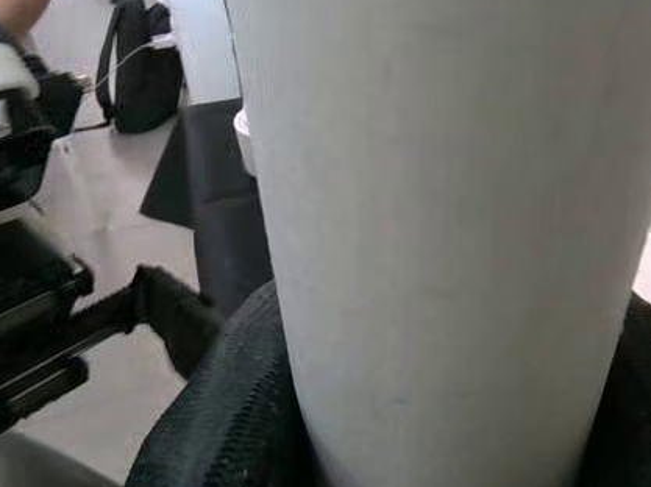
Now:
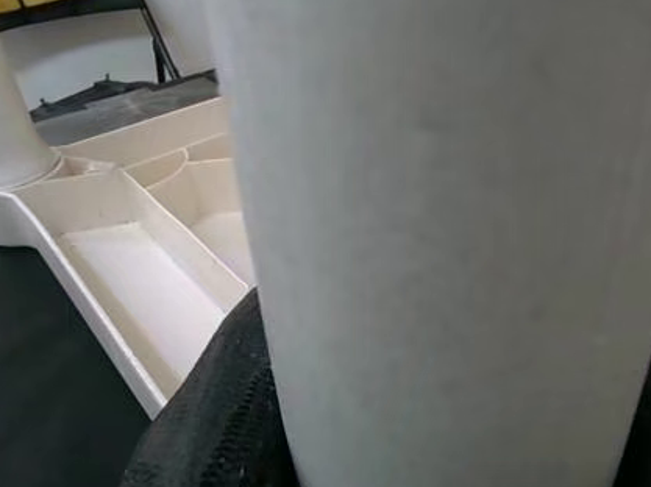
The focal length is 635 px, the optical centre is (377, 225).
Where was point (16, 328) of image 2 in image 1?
hidden
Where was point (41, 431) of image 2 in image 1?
hidden
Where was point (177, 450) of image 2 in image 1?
on the gripper
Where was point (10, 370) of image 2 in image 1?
hidden
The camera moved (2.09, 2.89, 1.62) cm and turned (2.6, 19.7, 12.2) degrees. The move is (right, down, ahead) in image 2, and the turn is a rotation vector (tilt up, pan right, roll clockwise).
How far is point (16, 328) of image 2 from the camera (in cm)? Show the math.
Same point in image 1: hidden, so can't triangulate
Depth ≈ 27.6 cm
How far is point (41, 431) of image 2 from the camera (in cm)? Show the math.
Same point in image 1: hidden, so can't triangulate
Depth ≈ 23.1 cm
